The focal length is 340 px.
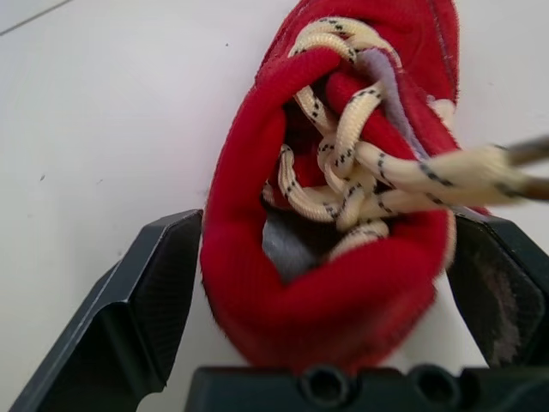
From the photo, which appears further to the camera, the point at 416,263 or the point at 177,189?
the point at 177,189

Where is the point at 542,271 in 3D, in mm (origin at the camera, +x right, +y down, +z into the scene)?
(51, 12, 62)

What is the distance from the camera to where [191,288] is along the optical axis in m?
0.09

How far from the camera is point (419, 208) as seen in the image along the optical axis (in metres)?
0.07

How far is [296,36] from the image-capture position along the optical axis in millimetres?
102

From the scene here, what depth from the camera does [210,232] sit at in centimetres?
7.9

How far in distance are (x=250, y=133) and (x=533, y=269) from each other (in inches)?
2.59

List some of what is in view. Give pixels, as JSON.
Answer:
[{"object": "white table", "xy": [103, 112]}]

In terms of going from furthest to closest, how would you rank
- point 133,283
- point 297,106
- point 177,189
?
point 177,189, point 297,106, point 133,283

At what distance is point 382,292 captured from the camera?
6.4cm

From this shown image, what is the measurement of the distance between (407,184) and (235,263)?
38 millimetres

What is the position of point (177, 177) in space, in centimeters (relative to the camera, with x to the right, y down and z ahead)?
(-3.8, -1.1, 13.1)

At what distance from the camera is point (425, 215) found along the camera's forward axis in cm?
7.2

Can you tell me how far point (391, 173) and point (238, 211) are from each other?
3.6 centimetres

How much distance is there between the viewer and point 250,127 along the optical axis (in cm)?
8.2

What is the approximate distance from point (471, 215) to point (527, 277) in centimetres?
2.0

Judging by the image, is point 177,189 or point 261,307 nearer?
point 261,307

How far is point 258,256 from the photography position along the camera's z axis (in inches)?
2.93
